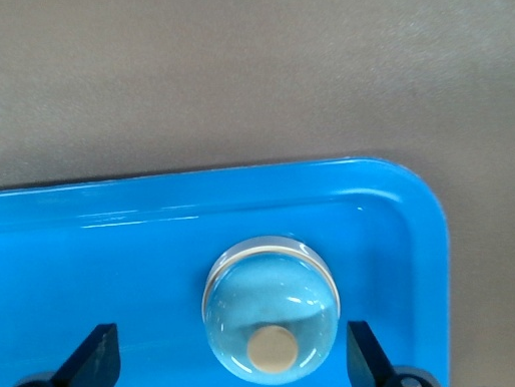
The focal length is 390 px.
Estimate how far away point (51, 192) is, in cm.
15.8
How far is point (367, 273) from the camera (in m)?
0.184
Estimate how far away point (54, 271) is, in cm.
18.9
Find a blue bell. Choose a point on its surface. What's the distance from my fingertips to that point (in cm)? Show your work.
Where the fingertips would meet: at (232, 329), depth ≈ 16.4 cm
Blue bell: at (272, 309), depth ≈ 15.3 cm
Ahead = object depth - fingertip depth = 15.3 - 16.4 = -1.1 cm
Right of the fingertips ≈ 1.6 cm
Down from the fingertips ≈ -1.2 cm
Distance = √(ahead² + right² + down²) = √((-1.1)² + 1.6² + (-1.2)²) = 2.3 cm
